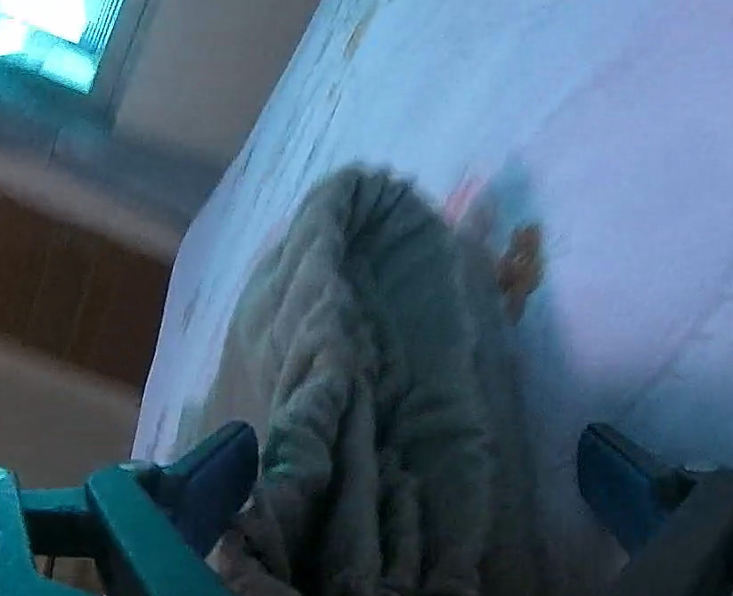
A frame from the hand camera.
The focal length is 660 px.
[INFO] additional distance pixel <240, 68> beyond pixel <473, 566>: 63 inches
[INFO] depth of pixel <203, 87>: 70 inches
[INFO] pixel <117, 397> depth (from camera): 104 inches
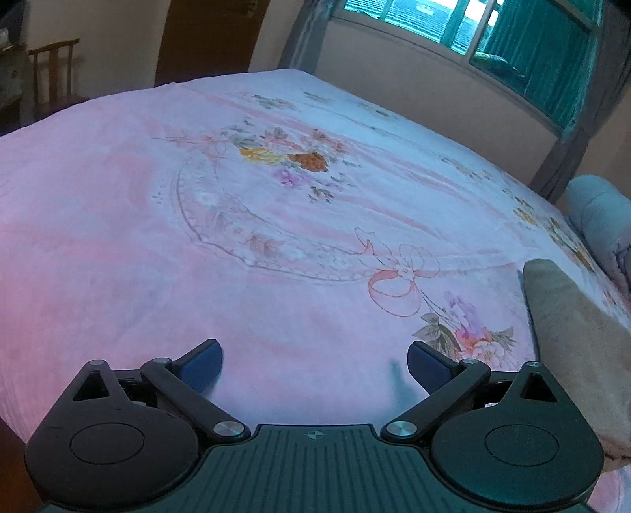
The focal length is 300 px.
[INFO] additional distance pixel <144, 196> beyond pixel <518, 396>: 6 inches
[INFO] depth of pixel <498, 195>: 24 inches
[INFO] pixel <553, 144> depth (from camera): 48 inches
